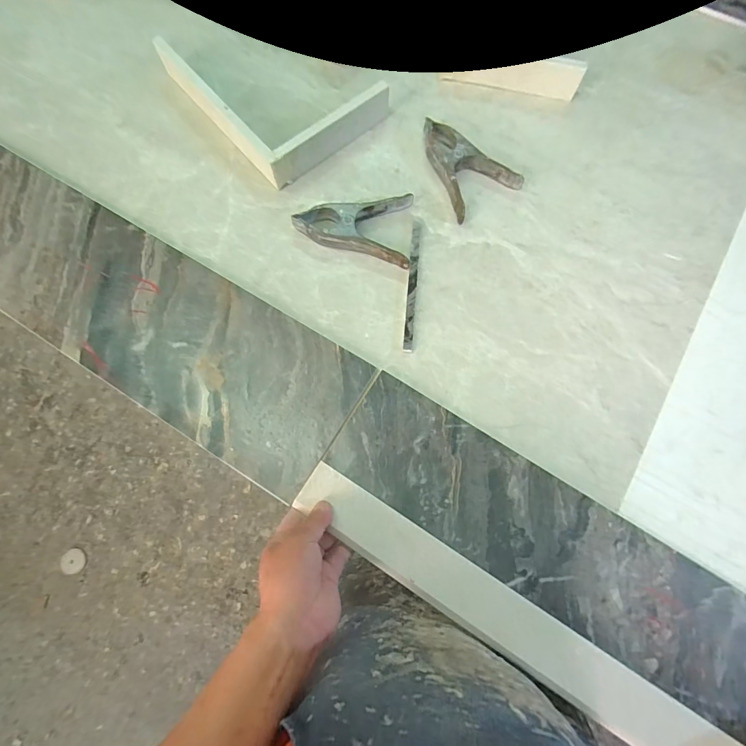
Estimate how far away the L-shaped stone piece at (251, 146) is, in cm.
57.9
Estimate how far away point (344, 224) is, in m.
0.52
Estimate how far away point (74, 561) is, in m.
1.22
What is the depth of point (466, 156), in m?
0.54
